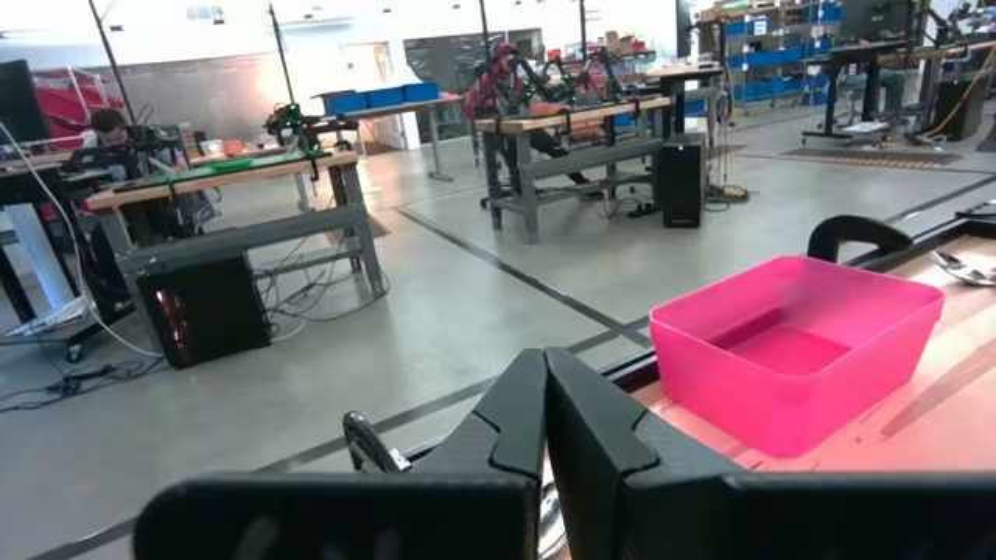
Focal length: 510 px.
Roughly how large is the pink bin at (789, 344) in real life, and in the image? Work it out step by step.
Actual size ≈ 20.3 cm
Edges: (679, 401), (942, 293)
Apparent size = √((942 - 679)² + (401 - 293)²) = 284 px
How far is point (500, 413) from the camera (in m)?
0.073
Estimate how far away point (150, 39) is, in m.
3.980
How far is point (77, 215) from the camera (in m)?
2.628
